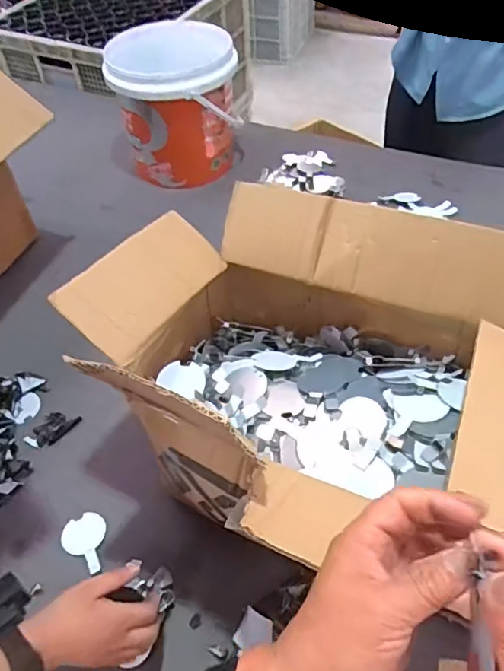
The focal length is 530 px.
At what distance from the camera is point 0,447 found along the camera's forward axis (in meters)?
0.789

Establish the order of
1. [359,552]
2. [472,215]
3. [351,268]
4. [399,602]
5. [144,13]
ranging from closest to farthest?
[399,602] → [359,552] → [351,268] → [472,215] → [144,13]

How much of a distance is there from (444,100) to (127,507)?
1.047 metres

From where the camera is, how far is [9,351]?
961mm

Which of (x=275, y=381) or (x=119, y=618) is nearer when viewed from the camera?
(x=119, y=618)

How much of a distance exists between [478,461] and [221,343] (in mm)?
395

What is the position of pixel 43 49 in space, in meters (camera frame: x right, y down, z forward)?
(-0.615, -0.841, 1.572)

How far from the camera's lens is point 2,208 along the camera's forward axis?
99.1 cm

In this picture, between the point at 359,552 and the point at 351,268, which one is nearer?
the point at 359,552

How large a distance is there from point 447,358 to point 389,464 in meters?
0.165

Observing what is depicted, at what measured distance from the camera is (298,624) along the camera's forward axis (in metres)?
0.274

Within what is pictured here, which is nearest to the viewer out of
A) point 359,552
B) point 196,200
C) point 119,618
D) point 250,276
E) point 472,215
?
point 359,552

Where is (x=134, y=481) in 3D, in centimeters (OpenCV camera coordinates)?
(-16.4, 20.4, 74.5)

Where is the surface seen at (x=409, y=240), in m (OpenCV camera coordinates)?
(0.169, -0.102, 0.573)

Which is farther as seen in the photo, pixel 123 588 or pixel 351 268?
pixel 351 268

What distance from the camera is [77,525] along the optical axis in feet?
2.343

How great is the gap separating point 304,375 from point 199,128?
27.39 inches

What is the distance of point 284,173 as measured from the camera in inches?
47.85

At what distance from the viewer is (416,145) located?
4.314 ft

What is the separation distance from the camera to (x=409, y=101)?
1272 mm

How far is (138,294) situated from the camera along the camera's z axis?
0.591 m

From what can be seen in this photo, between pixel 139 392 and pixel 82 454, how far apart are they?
30.9 cm

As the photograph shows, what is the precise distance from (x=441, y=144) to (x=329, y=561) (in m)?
1.233
